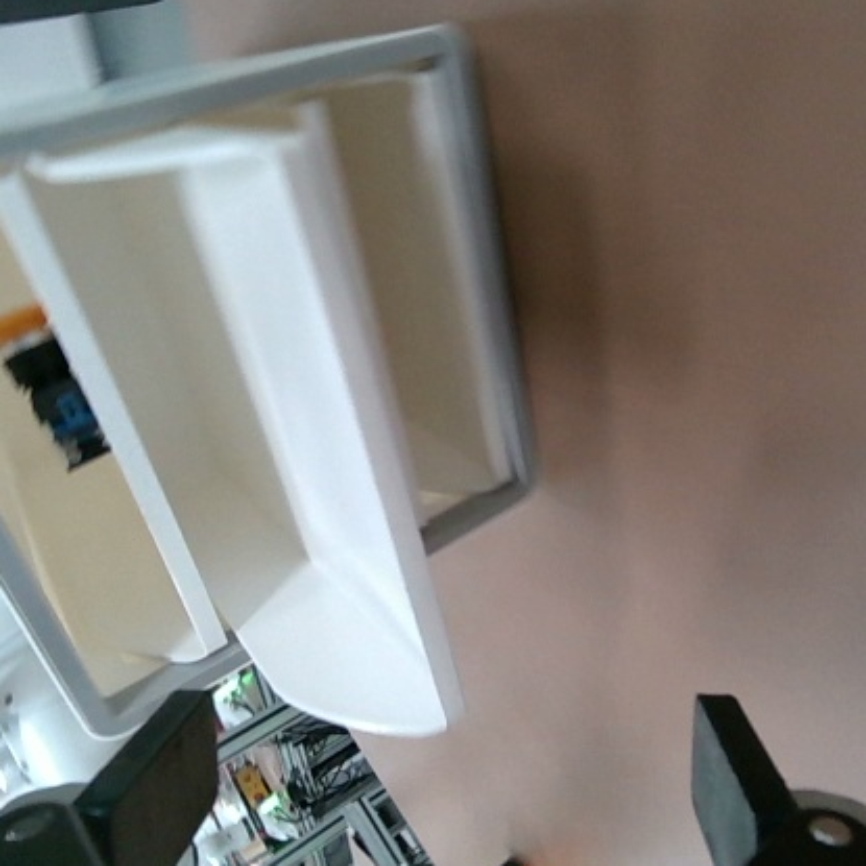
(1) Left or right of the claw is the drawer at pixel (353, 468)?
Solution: Left.
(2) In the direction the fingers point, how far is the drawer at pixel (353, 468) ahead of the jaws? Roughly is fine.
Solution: 18cm.
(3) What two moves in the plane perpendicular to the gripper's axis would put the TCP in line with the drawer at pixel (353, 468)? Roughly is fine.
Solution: Left 5cm; up 3cm.
